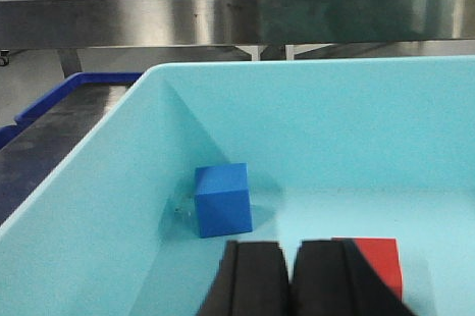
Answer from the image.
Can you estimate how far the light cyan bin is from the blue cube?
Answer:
Approx. 3.8 inches
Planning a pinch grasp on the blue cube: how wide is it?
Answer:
Approx. 1.3 inches
